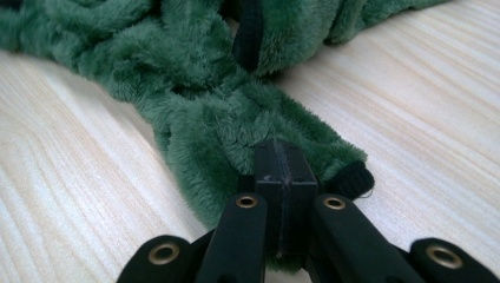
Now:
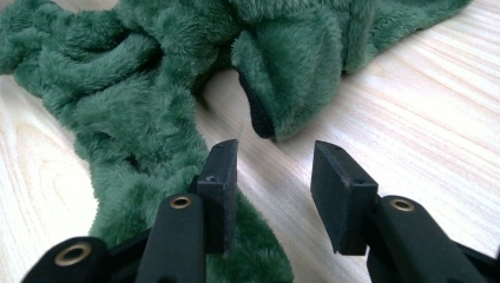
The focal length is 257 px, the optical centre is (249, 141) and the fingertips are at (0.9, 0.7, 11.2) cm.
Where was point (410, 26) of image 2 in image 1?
[403, 3]
